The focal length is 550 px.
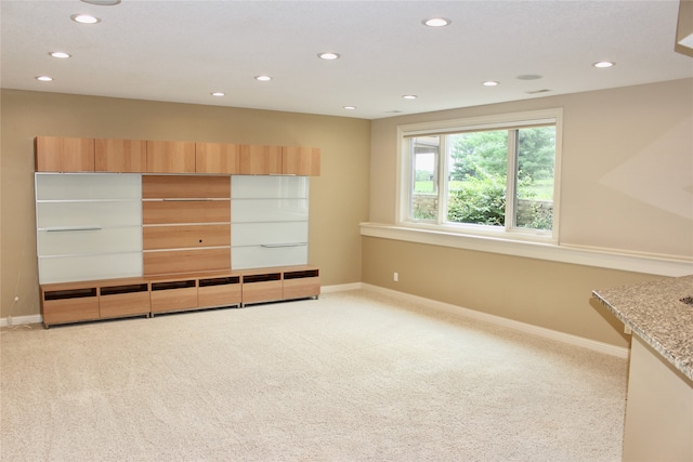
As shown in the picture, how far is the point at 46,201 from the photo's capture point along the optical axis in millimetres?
5676

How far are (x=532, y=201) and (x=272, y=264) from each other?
10.6 ft

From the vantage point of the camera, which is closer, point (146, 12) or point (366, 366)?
point (146, 12)

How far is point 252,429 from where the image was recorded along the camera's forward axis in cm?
339

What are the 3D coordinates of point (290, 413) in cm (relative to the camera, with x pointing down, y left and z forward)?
(119, 36, 362)

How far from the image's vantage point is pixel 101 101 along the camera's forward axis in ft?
19.4

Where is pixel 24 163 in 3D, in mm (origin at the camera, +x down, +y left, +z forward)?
(-677, 3248, 5586)

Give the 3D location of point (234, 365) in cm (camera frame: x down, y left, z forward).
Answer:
(110, 92, 455)

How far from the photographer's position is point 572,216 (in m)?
5.33

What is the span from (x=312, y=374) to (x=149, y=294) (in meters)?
2.47

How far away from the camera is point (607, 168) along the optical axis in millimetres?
5008

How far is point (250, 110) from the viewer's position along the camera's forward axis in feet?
22.3

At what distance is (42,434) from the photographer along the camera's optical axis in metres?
3.29

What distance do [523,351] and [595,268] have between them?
1.00m

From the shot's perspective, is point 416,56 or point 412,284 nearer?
point 416,56

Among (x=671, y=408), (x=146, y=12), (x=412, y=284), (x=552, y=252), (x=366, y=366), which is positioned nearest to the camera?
(x=671, y=408)

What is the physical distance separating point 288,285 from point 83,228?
2.37m

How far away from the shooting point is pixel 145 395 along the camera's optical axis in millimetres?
3900

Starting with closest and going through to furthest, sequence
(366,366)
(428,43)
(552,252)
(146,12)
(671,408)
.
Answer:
(671,408) → (146,12) → (428,43) → (366,366) → (552,252)

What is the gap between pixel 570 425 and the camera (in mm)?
3502

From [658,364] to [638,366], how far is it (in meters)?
0.25

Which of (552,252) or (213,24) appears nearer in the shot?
(213,24)

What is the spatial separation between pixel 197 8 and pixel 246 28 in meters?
0.41
